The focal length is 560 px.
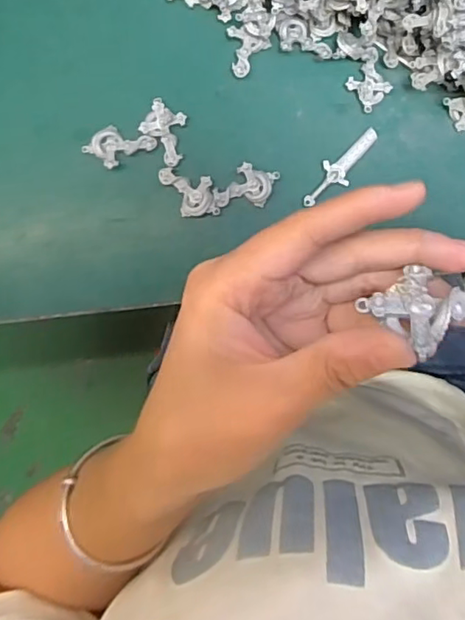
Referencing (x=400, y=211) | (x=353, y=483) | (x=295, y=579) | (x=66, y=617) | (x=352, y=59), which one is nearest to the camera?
(x=400, y=211)

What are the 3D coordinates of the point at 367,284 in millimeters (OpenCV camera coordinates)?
(50, -12, 204)

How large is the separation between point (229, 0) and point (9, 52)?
174 millimetres

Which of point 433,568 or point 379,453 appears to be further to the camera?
point 379,453

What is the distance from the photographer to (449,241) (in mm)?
181

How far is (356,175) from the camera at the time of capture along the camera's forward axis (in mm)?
398

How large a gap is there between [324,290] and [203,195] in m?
0.215

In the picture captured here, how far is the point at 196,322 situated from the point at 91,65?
0.996 ft

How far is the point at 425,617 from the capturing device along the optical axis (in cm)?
24.0

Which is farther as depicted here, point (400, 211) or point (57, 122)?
point (57, 122)

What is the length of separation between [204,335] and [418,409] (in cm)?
29.7

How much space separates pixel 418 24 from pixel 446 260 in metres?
0.240

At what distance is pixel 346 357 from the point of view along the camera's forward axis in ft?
0.607

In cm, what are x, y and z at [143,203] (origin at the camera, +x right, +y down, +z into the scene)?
(-6.6, -8.5, 41.9)

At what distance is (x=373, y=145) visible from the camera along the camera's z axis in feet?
1.301

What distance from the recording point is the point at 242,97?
0.399 metres

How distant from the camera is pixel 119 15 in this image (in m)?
0.402

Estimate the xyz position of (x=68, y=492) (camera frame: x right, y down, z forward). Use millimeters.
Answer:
(-76, 80, 307)

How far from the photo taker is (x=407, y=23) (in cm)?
33.9

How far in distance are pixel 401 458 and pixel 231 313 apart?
0.182 metres

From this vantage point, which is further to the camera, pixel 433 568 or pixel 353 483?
pixel 353 483

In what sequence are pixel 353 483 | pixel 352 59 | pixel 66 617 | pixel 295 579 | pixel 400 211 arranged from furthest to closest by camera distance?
pixel 352 59, pixel 66 617, pixel 353 483, pixel 295 579, pixel 400 211

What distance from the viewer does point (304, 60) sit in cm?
39.1
